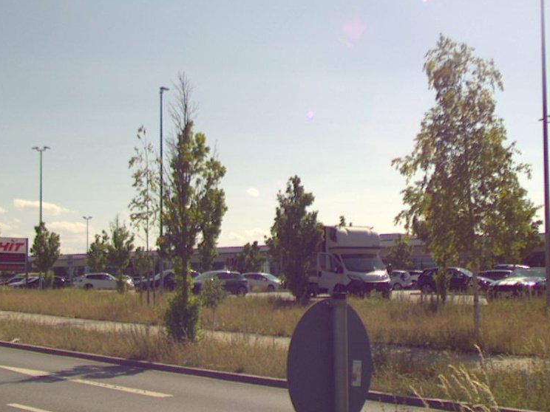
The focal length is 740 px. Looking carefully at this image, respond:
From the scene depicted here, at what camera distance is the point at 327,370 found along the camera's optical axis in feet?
40.4

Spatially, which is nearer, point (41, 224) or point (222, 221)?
point (222, 221)

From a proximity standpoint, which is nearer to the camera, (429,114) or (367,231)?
(429,114)

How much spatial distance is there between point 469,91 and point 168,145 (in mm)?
8082

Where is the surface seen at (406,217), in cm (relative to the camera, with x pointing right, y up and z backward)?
(325, -28, -1845)

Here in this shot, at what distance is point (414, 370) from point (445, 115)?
26.9 feet

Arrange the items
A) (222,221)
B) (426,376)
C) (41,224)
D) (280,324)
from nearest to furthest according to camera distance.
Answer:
(426,376), (222,221), (280,324), (41,224)

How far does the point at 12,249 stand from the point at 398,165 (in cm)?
4898

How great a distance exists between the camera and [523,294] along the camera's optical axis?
24.1 m

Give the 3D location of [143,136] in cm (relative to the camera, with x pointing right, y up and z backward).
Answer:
(-487, 252, -2730)

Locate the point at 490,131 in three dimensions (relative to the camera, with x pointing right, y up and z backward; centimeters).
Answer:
(526, 174, -1852)

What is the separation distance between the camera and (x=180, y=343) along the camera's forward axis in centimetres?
1375

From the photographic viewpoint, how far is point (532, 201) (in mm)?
16997

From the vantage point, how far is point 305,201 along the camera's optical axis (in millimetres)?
29637

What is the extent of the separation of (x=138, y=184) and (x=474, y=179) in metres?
13.7

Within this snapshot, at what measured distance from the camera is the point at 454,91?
1865 cm

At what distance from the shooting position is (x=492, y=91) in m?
17.9

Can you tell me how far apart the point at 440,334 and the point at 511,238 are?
9.08 feet

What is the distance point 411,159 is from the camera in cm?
1867

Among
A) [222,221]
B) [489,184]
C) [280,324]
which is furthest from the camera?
[280,324]

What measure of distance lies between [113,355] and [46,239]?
38.8 metres

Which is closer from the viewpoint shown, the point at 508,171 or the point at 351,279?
the point at 508,171

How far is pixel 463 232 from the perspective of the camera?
1679cm
